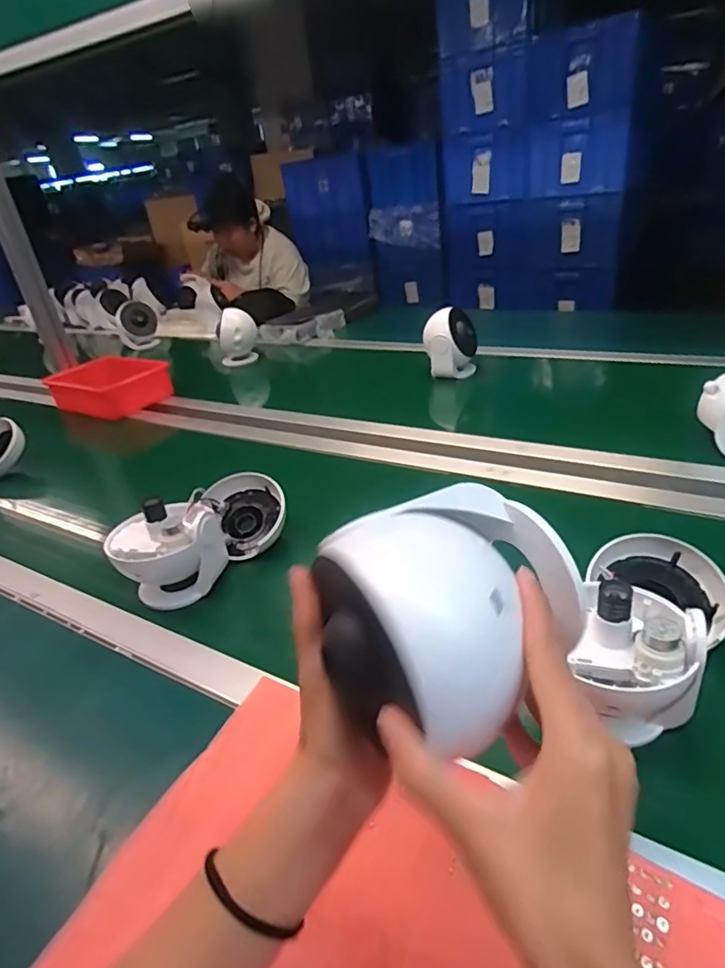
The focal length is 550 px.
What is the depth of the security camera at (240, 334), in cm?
146.1
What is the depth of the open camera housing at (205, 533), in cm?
67.2
